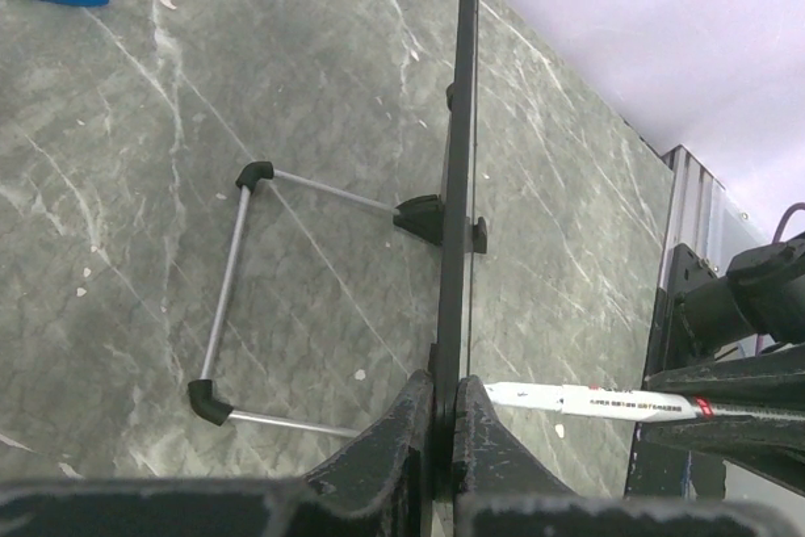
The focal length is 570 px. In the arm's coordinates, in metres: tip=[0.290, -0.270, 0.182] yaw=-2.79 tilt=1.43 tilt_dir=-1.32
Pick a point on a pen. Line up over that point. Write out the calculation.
Pen: pixel (632, 406)
Going straight down, the gripper lands at: (256, 498)
Error right in the image ≈ 0.068 m
Error up in the image ≈ 0.008 m
Image right, in the arm's axes = (cos(yaw), sin(yaw)) = (cos(-2.79), sin(-2.79)) = (-0.939, -0.344)
Image up, in the arm's axes = (-sin(yaw), cos(yaw)) = (0.344, -0.939)
Move = error right × image right + error up × image up = 0.068 × (-0.939, -0.344) + 0.008 × (0.344, -0.939) = (-0.061, -0.031) m
New position = tip + move = (0.290, -0.270) + (-0.061, -0.031) = (0.229, -0.301) m
Distance to move = √((-0.061)² + (-0.031)²) = 0.068 m
Lined up before moving (within 0.02 m)? 0.068 ≥ 0.02, so no
